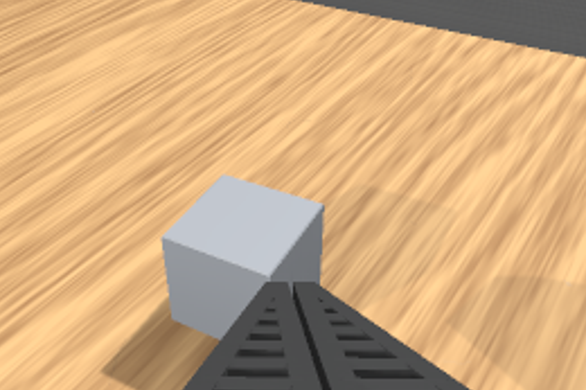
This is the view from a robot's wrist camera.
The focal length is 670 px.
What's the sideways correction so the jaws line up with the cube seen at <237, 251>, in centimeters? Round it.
1 centimeter to the left
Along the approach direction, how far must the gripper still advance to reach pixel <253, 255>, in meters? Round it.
approximately 0.02 meters
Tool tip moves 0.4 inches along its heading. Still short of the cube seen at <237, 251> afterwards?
yes
